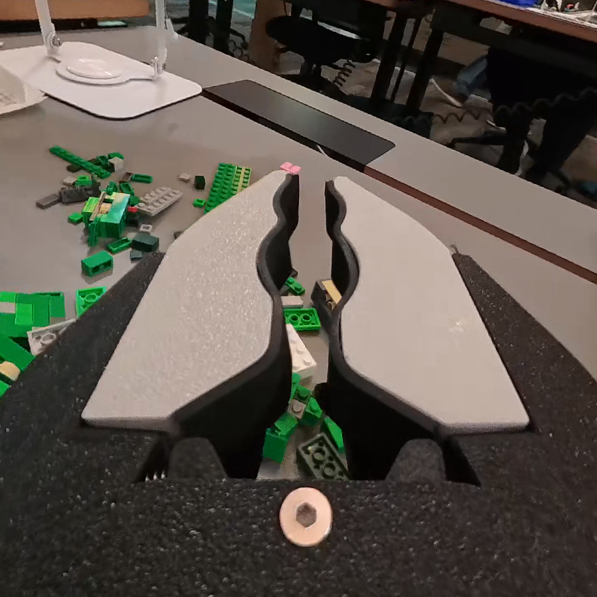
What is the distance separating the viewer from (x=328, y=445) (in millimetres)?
231

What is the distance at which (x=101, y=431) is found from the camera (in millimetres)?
67

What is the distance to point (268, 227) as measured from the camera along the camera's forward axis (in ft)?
0.331

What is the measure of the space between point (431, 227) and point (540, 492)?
14.77 inches

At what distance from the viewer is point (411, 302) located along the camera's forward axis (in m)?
0.084

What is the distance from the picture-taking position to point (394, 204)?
0.428m

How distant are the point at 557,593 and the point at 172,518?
0.133 feet

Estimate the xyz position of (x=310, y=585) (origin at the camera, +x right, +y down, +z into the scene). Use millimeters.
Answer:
(1, 28, 51)

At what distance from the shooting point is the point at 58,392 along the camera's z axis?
0.071m

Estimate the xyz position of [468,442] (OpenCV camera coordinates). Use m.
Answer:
(0.024, 0.019, 0.066)

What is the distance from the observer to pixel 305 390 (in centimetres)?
24.4

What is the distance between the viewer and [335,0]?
1581mm

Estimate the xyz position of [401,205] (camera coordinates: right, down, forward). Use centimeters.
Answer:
(10.4, -9.7, 42.7)

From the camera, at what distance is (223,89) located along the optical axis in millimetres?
564
